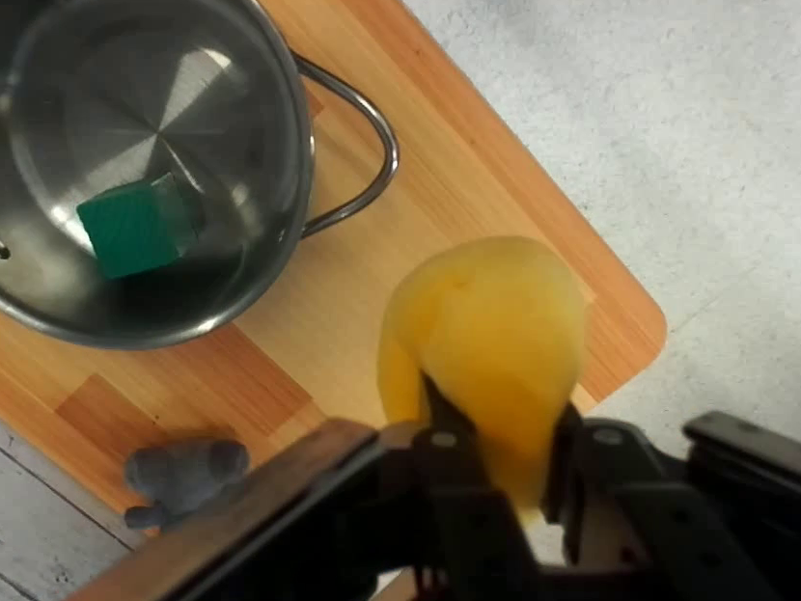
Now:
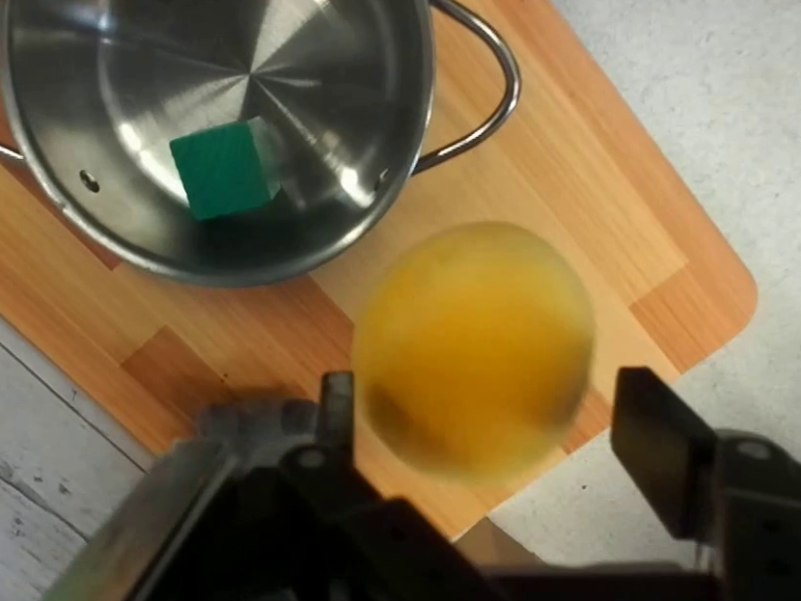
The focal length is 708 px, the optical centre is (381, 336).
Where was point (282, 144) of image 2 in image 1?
[193, 197]
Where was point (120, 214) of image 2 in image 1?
[30, 279]
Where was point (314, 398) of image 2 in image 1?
[243, 439]
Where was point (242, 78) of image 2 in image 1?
[151, 136]
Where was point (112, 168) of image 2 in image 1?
[26, 231]
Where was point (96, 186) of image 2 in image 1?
[5, 253]
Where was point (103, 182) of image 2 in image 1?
[14, 247]
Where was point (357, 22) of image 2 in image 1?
[255, 84]
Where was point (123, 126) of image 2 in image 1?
[38, 187]
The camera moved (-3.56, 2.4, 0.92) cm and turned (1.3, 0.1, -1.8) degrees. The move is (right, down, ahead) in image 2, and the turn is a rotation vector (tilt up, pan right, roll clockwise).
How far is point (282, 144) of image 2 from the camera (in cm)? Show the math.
In image 1: (193, 197)
Lens distortion: small
Without the rotation = (193, 197) rotated by (-1.3, -0.1, 1.8) degrees = (197, 208)
Disparity in x = 197 − 282 = -85 px
Pixels from centre = 197 − 381 = -184 px
Depth = (focal length × move right − pixels from centre × move ahead) / disparity = (708 × (-3.56) − (-184) × 0.92) / (-85) = (-2520.48 − (-169.28)) / (-85) = -2351.2 / (-85) = 27.7 cm
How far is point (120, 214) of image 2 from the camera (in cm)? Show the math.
In image 1: (30, 279)
Lens distortion: small
Without the rotation = (30, 279) rotated by (-1.3, -0.1, 1.8) degrees = (31, 284)
Disparity in x = 31 − 120 = -89 px
Pixels from centre = 31 − 381 = -350 px
Depth = (focal length × move right − pixels from centre × move ahead) / disparity = (708 × (-3.56) − (-350) × 0.92) / (-89) = (-2520.48 − (-322)) / (-89) = -2198.48 / (-89) = 24.7 cm
